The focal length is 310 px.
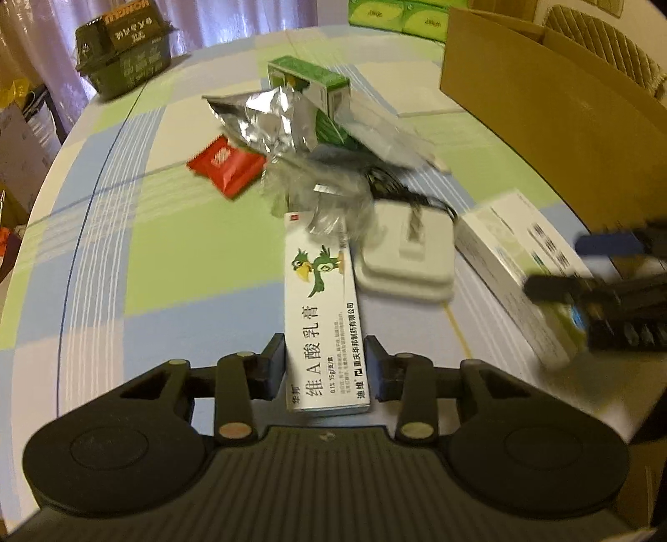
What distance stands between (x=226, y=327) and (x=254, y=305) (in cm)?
2.3

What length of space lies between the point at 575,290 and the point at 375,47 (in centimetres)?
53.6

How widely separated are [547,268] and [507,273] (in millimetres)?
32

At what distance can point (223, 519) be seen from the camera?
3.6cm

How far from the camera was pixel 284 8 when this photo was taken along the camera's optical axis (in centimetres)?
106.3

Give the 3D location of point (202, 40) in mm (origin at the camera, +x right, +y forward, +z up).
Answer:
(-583, 1086, 1061)

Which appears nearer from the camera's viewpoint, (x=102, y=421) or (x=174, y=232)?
(x=102, y=421)

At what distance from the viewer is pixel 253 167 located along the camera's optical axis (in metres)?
0.252

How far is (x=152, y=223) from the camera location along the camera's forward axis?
23.9 cm

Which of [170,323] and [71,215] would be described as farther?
[71,215]

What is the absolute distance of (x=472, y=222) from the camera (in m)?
0.188

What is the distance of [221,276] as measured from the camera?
20.7 centimetres

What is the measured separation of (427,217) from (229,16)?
1.480 m

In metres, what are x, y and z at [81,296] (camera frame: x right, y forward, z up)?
(-0.205, 0.199, -0.025)

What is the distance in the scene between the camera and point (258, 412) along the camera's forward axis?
6.02 inches

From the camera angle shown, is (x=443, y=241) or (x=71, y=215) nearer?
(x=443, y=241)

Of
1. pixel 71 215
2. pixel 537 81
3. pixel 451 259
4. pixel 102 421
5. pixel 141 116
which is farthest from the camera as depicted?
pixel 141 116

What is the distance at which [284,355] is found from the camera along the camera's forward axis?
0.139 metres

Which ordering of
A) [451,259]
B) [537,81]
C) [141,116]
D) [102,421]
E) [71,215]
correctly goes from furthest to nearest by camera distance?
[141,116] → [71,215] → [537,81] → [451,259] → [102,421]

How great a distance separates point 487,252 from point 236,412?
173 mm

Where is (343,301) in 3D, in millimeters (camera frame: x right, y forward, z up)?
(8, 156, -17)

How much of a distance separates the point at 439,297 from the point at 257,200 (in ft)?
0.520

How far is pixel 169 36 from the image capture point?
0.416m
